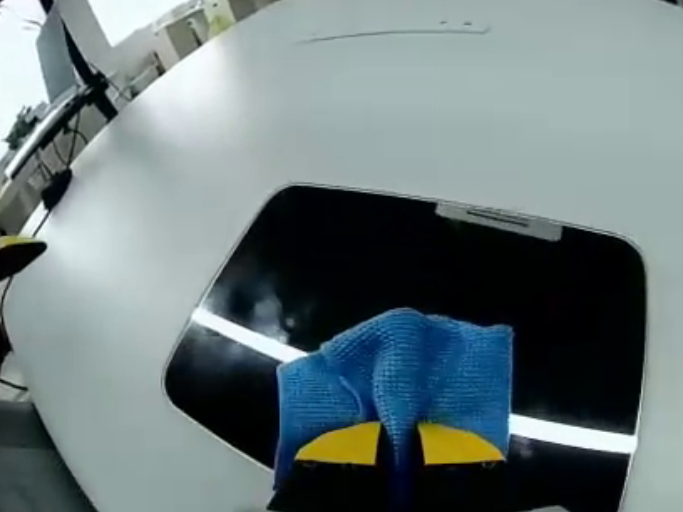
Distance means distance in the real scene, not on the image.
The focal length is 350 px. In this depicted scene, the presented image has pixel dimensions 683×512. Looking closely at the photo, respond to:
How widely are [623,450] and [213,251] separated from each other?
10.10 inches

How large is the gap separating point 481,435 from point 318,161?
8.44 inches

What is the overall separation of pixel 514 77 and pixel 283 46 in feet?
1.296

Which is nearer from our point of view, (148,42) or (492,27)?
(492,27)

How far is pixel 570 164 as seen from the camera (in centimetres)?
18.8

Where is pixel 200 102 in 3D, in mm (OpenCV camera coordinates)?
(-208, -219, 445)

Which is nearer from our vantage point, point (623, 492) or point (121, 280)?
point (623, 492)

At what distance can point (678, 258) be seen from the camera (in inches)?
5.00

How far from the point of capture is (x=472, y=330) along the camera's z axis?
11.6 cm

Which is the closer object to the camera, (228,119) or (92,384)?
(92,384)

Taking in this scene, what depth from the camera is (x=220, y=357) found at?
175mm

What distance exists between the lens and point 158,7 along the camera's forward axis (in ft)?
11.740

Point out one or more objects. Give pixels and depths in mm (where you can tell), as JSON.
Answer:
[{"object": "mirror", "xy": [442, 271]}, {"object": "cloth", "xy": [397, 367], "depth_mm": 111}]

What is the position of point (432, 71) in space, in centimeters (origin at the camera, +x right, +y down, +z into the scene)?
(8.6, -18.6, 30.8)

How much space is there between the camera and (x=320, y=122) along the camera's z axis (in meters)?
0.295

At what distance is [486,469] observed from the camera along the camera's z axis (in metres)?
0.074

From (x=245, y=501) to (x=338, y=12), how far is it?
0.738 metres

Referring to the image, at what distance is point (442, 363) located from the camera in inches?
4.40
